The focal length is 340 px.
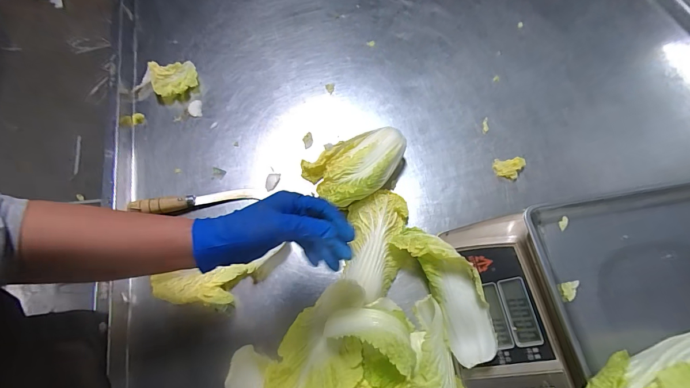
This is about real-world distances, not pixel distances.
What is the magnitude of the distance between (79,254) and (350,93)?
470 millimetres

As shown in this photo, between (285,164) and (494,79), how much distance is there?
1.331ft

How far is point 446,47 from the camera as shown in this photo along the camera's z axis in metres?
0.650

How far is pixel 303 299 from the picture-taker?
481 mm

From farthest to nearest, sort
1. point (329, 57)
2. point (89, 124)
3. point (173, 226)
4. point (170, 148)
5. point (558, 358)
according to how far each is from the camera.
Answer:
point (89, 124) > point (329, 57) > point (170, 148) > point (558, 358) > point (173, 226)

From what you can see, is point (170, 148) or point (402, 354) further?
point (170, 148)

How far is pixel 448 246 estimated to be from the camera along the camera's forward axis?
44.3 cm

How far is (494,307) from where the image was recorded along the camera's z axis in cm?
41.2

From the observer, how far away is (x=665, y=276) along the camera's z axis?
0.367 metres

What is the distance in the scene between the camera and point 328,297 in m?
0.443

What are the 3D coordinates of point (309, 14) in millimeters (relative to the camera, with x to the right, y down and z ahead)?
(-74, -368, 704)

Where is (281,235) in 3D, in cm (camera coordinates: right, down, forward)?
(-5.9, 3.8, 31.8)

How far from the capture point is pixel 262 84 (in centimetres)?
64.4

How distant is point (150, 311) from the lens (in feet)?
1.632

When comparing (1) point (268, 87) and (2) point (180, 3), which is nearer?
(1) point (268, 87)

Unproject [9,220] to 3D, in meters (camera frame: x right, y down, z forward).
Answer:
(-0.286, 0.023, 0.293)

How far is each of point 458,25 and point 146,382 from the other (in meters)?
0.801

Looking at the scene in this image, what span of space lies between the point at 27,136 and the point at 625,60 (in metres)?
2.281

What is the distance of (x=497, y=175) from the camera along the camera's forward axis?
21.25 inches

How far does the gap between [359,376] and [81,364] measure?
30.4 cm

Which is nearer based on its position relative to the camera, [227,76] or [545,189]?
[545,189]

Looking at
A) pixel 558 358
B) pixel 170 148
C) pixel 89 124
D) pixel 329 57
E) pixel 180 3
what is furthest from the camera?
pixel 89 124

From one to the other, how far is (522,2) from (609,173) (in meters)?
0.397
